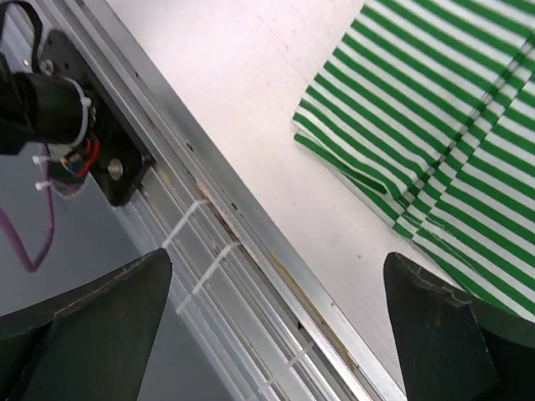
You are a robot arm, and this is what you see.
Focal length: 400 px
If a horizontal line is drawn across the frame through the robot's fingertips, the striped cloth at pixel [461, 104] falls above it.
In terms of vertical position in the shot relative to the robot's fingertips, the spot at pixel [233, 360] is further down.
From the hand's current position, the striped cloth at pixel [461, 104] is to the right.
